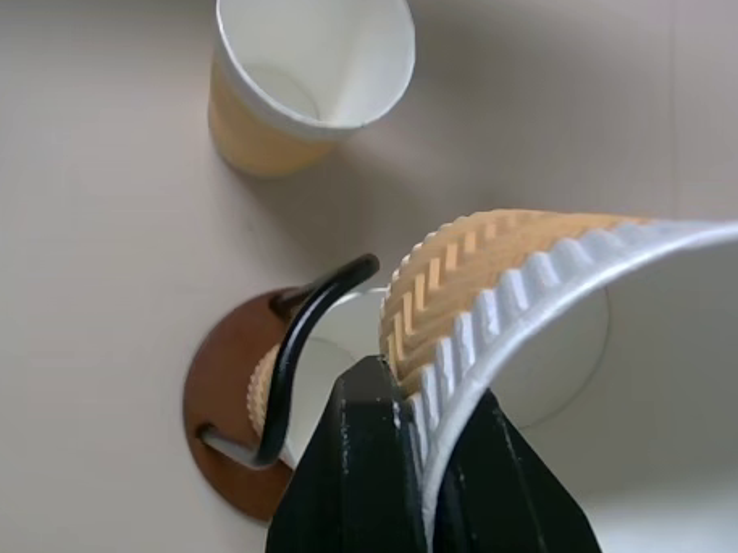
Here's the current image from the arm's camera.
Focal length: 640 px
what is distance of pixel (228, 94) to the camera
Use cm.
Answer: 24.5
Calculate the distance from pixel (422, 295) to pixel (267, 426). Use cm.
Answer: 9.0
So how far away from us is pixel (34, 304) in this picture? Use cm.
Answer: 25.3
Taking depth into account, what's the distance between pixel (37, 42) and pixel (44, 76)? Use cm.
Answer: 1.6
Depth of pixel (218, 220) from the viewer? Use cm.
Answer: 29.1
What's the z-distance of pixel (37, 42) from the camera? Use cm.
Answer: 27.2
